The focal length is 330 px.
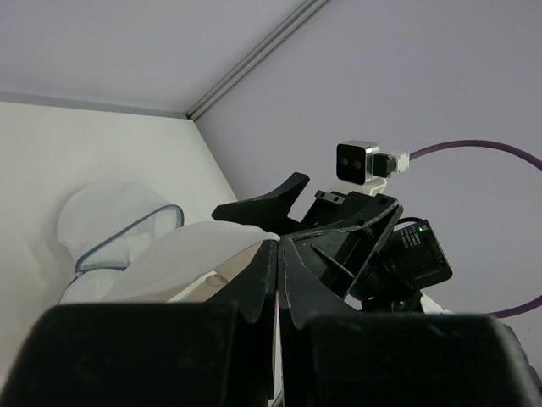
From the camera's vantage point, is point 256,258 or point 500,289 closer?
point 256,258

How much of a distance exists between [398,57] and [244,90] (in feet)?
1.343

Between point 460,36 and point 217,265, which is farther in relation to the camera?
point 460,36

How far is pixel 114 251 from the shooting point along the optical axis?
495 mm

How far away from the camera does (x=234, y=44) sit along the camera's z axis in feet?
2.656

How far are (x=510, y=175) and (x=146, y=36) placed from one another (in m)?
0.790

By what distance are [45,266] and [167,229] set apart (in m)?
0.196

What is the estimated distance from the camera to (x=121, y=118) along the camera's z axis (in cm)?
73.4

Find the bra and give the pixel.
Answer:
(190,255)

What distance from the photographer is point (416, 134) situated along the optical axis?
2.491 ft

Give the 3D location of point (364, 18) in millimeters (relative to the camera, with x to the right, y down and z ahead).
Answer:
(209, -435, 768)

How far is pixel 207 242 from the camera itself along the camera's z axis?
187 millimetres

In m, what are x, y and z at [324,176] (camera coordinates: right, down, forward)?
(0.129, -0.071, 0.867)

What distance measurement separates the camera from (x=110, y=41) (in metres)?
0.588

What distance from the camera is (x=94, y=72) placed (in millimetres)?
634

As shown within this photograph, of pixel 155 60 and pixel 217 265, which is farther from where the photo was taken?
pixel 155 60

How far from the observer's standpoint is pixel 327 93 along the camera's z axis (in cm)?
83.1

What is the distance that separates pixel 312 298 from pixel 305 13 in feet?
2.906
